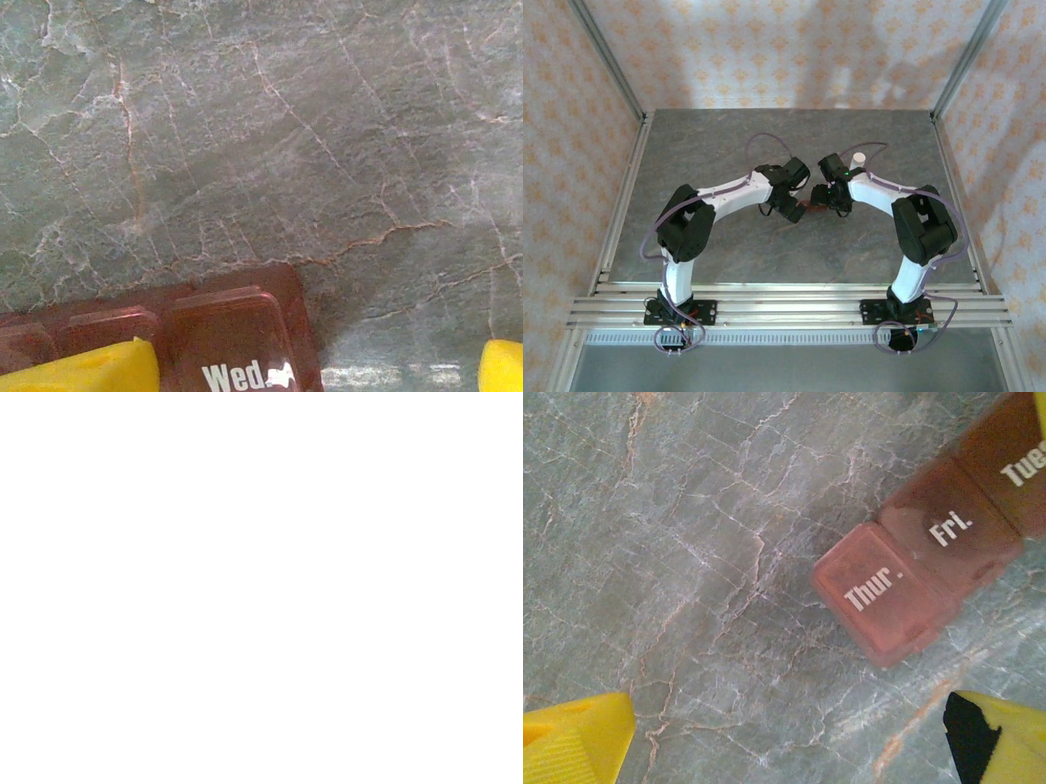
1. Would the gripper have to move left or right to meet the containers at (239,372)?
Hmm, left.
